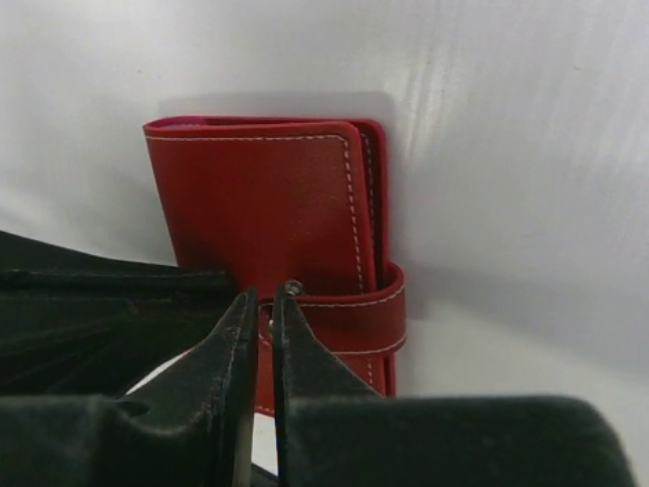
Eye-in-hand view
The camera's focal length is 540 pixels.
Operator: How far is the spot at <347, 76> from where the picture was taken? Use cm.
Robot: 14.3cm
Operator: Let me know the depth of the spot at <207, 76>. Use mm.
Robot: 162mm
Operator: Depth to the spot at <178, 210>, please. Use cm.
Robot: 17.0cm
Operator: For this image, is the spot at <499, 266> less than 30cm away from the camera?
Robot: Yes
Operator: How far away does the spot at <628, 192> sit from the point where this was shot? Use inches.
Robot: 5.0in
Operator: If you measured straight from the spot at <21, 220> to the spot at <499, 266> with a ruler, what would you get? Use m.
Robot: 0.209m
